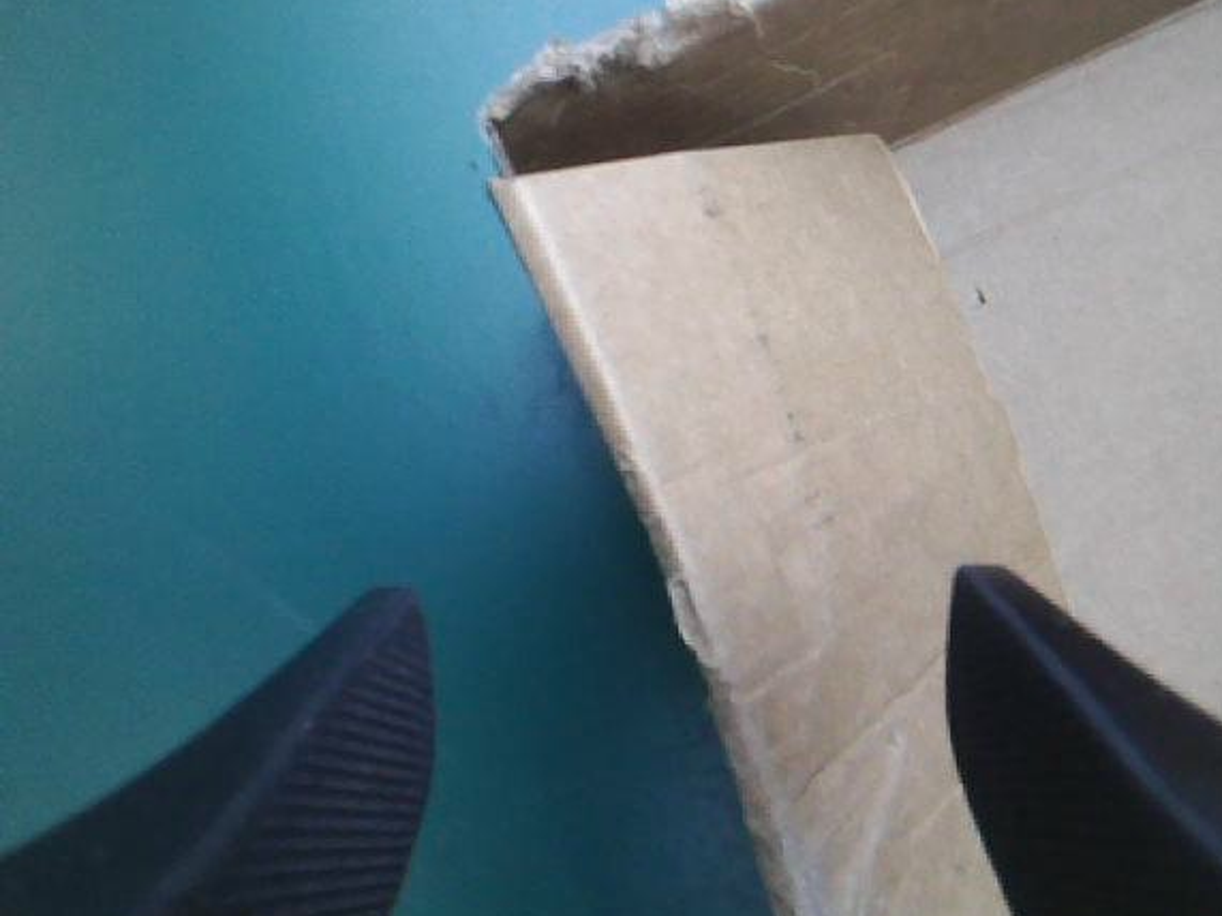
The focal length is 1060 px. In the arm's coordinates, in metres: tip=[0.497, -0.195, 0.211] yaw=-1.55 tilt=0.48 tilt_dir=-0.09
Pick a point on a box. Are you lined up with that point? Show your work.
Box: pixel (944, 240)
Spot straight below the gripper: (690, 653)
Gap right in the picture ≈ 0.065 m
Gap up in the picture ≈ 0.071 m
Picture right, in the arm's axes = (cos(yaw), sin(yaw)) = (cos(-1.55), sin(-1.55)) = (0.021, -1.000)
Picture up, in the arm's axes = (-sin(yaw), cos(yaw)) = (1.000, 0.021)
Move = gap right × picture right + gap up × picture up = 0.065 × (0.021, -1.000) + 0.071 × (1.000, 0.021) = (0.072, -0.064) m
Target = tip + move = (0.497, -0.195) + (0.072, -0.064) = (0.569, -0.259) m
Length of the move = √(0.072² + (-0.064)²) = 0.096 m
Lined up (within 0.02 m)? 0.096 ≥ 0.02, so no
